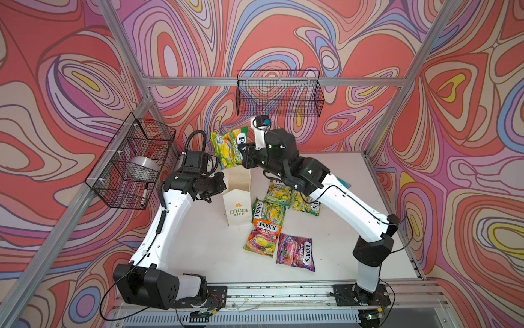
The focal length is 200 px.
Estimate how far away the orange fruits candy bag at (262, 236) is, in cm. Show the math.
Actual size ≈ 13.4 cm
Edge pixels: (258, 252), (267, 221)
Size in the image = √((267 - 258)² + (252 - 221)²) = 32 px
Depth = focal length · actual size / size in the image = 200 · 13.4 / 32 = 83.8 cm
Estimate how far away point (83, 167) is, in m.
0.623
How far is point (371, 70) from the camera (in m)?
0.922
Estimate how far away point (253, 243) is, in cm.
84.7
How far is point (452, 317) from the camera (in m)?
0.720
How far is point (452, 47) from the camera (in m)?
0.719
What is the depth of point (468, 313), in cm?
66.2
